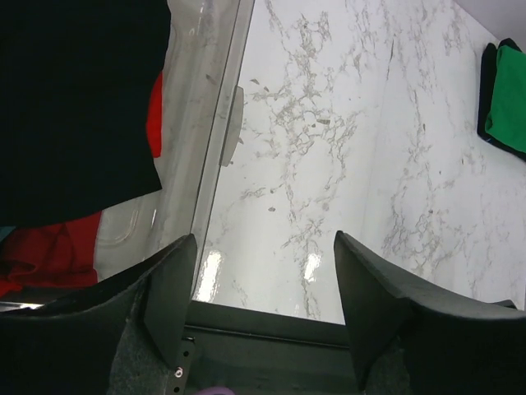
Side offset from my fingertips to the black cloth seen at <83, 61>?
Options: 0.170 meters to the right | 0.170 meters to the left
0.170 meters to the left
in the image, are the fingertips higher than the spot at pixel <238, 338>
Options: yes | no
yes
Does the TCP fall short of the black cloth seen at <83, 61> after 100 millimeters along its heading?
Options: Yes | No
Yes
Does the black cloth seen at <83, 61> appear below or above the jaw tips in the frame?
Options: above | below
above
